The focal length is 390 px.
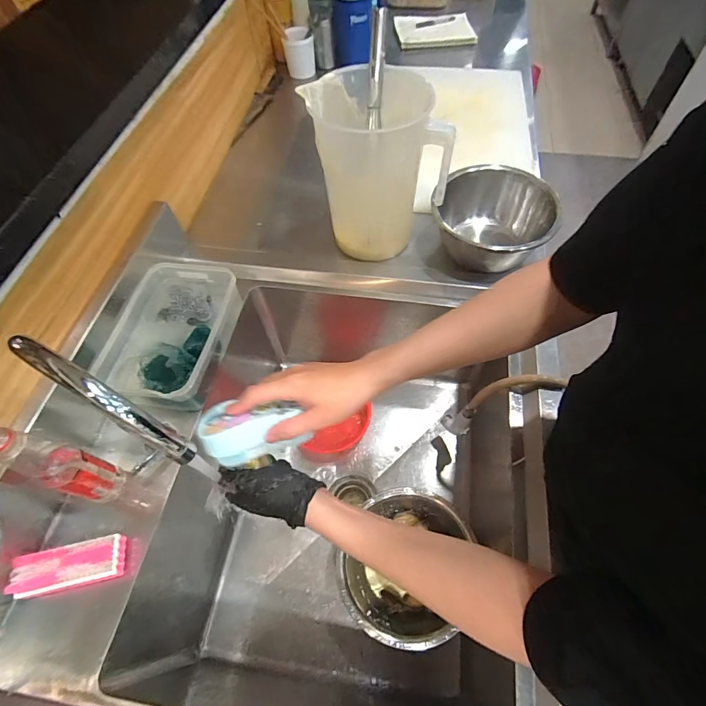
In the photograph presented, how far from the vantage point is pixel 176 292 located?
72.0cm

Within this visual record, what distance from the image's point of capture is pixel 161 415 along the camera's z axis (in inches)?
25.37

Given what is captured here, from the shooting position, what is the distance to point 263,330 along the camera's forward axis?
0.933m

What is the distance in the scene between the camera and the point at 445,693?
64.3 cm

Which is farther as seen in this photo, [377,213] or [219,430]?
[377,213]

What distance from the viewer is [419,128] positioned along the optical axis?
2.023 ft

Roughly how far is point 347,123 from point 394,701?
1.009 meters

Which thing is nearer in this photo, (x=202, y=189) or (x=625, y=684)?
(x=625, y=684)

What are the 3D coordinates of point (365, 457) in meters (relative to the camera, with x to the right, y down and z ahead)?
(0.031, 0.249, 0.896)

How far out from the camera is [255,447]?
42.1cm

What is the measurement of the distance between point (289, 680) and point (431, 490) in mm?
448

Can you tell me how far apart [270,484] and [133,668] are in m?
0.381

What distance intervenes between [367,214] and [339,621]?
775mm

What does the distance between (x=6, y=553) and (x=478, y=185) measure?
0.980 metres

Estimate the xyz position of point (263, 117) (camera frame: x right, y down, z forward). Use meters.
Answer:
(-0.255, -0.680, 1.183)

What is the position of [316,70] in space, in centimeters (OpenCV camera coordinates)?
(-10.7, -84.8, 123.3)

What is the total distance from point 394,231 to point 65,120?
4.463 ft

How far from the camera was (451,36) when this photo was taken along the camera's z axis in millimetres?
1296

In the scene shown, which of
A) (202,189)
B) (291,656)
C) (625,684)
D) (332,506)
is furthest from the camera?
(202,189)

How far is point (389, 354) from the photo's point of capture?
16.33 inches

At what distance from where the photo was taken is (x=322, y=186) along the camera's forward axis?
1.458 metres

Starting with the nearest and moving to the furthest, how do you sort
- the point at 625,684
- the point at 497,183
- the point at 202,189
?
1. the point at 625,684
2. the point at 497,183
3. the point at 202,189

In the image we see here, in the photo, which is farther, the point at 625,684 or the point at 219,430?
the point at 219,430
